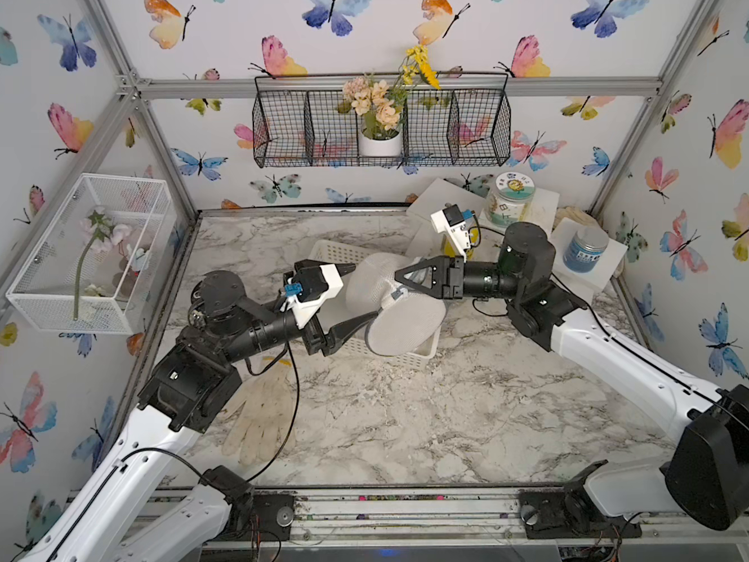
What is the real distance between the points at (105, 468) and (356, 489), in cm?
48.9
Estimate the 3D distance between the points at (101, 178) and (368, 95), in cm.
51.3
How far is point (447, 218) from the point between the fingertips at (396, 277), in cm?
12.2
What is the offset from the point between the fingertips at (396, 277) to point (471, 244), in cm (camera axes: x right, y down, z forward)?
11.8, -5.1, 0.0
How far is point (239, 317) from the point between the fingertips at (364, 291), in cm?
18.2
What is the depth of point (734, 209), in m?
0.780
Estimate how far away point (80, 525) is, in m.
0.397
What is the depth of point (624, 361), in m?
0.500
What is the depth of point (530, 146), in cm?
112.2
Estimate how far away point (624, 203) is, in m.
1.197
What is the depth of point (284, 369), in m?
0.923
